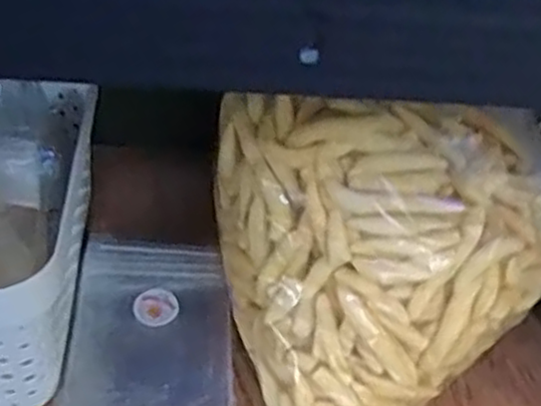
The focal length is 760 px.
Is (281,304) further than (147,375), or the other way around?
(147,375)

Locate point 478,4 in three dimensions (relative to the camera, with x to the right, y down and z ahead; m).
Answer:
(0.072, -0.068, 0.263)

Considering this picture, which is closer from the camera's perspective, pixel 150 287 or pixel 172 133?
pixel 150 287

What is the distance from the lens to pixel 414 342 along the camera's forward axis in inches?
16.01

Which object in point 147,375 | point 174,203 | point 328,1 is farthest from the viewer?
point 174,203

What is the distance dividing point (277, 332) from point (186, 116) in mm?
272

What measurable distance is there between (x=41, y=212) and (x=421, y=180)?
0.234 meters

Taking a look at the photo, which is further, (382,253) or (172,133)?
(172,133)

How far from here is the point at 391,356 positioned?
1.356 ft

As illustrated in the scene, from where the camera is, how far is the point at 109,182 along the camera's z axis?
25.38 inches

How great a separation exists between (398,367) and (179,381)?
138 millimetres

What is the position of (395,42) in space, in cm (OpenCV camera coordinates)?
(4.4, -5.6, 26.7)

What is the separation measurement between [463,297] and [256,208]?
0.125 meters

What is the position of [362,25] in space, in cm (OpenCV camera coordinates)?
(3.1, -6.1, 26.2)

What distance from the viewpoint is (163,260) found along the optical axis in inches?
21.18

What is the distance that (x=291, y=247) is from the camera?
420 mm

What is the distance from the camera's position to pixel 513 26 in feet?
0.889

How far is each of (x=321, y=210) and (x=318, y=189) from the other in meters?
0.012

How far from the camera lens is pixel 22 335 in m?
0.401

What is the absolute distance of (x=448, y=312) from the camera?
1.356ft

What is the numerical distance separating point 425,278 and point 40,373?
0.736 ft

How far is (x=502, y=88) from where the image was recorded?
28.7cm

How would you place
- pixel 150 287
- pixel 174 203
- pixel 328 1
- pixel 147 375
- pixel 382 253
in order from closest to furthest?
pixel 328 1 → pixel 382 253 → pixel 147 375 → pixel 150 287 → pixel 174 203
